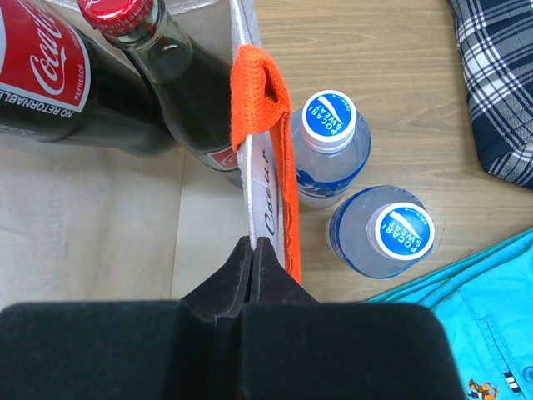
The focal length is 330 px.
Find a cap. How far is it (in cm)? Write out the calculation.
Pixel: (330, 112)
Endpoints: (329, 90), (329, 152)
Apparent size = 152 − 90 = 62 px
Real size ≈ 3.4 cm
Distance = focal length × real size / apparent size = 330 × 3.4 / 62 = 18.1 cm
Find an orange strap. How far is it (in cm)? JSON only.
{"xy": [260, 92], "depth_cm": 13.0}
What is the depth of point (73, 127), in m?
0.167
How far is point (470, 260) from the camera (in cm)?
34.1
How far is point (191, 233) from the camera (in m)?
0.392
